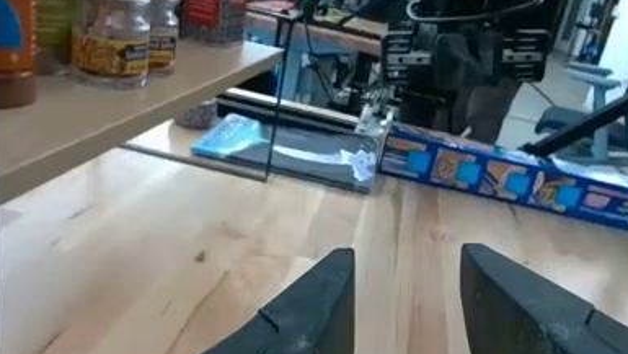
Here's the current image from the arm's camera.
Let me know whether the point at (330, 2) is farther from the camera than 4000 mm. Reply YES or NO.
NO.

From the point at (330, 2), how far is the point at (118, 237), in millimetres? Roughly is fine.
2410 mm.

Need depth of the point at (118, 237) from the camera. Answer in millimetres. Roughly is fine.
448 mm.

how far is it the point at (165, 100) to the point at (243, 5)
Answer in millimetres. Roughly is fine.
236 mm.

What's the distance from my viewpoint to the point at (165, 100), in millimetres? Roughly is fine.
311 mm.

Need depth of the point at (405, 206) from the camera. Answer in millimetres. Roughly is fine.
606 mm.

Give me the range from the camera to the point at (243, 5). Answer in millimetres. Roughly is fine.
513 mm.

